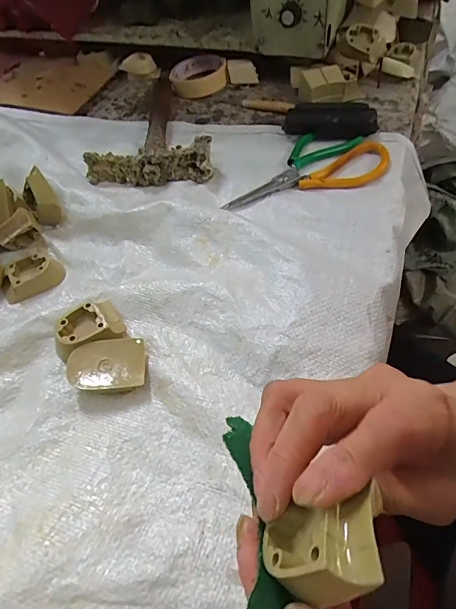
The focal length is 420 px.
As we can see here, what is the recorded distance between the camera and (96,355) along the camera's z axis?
12.80 inches

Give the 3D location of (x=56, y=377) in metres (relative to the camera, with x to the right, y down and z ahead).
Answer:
(-0.137, 0.058, 0.332)

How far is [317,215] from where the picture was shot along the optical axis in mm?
421

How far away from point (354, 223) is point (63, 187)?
309mm

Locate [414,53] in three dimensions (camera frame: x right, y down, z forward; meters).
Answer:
(0.267, -0.358, 0.596)

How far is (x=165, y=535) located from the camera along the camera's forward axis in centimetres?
25.7

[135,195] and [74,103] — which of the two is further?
[74,103]

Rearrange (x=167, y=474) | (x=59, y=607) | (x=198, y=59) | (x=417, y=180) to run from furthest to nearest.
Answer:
(x=198, y=59) > (x=417, y=180) > (x=167, y=474) > (x=59, y=607)

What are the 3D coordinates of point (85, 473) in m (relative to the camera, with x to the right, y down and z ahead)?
(-0.096, 0.113, 0.281)

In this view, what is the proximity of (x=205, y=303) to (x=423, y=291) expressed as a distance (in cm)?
77.7

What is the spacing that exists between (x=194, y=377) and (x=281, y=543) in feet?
0.526

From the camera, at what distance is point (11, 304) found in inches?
15.25

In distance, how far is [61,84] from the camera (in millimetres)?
662

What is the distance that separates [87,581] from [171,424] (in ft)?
0.343

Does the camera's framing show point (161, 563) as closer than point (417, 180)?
Yes

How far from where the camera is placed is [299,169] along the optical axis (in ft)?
1.520

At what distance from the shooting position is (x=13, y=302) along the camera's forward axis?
1.271ft

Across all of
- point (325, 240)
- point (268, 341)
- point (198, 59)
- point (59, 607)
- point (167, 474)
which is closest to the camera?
point (59, 607)

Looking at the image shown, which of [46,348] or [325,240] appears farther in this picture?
[325,240]

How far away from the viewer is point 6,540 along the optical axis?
0.256 metres

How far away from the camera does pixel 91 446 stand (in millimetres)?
295

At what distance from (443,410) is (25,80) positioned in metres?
0.792

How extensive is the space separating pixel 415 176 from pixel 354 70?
6.82 inches
